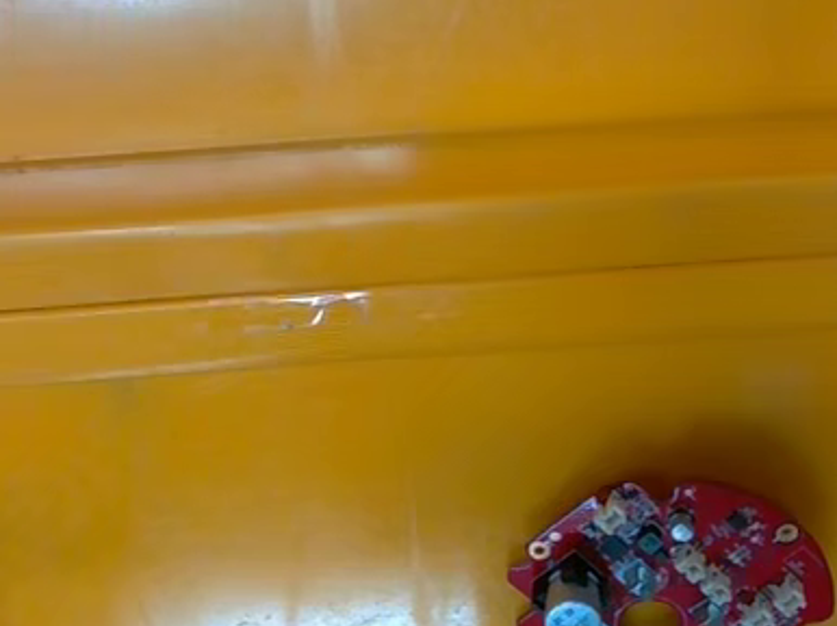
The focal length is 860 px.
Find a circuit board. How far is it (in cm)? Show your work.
Location: (716, 572)
Edges: (533, 604), (834, 595)
Apparent size = sqrt((834 - 533)^2 + (604 - 595)^2) = 301 px
Physical size ≈ 8.7 cm
Distance = focal length * physical size / apparent size = 860 * 8.7 / 301 = 24.9 cm
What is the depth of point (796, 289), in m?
0.16
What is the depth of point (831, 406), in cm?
23.8
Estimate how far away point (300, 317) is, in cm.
15.9
